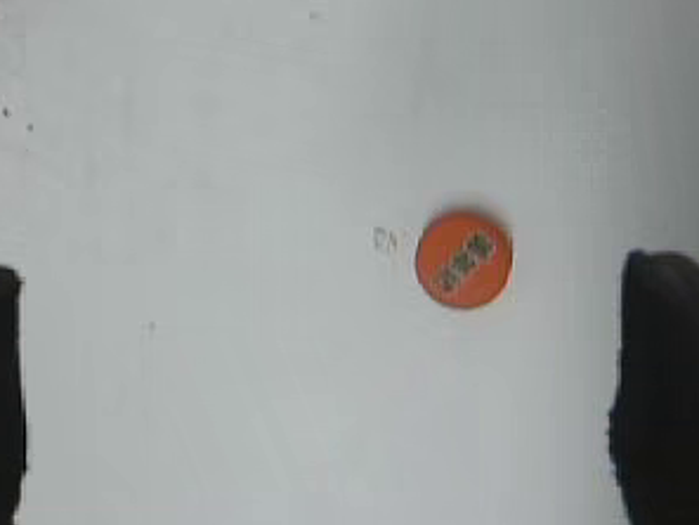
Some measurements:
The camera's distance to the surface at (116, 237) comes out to 14.7 inches.
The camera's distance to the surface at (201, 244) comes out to 14.6 inches.
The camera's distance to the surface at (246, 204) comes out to 14.5 inches.
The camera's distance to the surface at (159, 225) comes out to 14.6 inches.
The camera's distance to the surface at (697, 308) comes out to 4.1 inches.
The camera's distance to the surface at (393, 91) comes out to 14.1 inches.
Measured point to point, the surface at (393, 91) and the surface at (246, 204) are 2.3 inches apart.
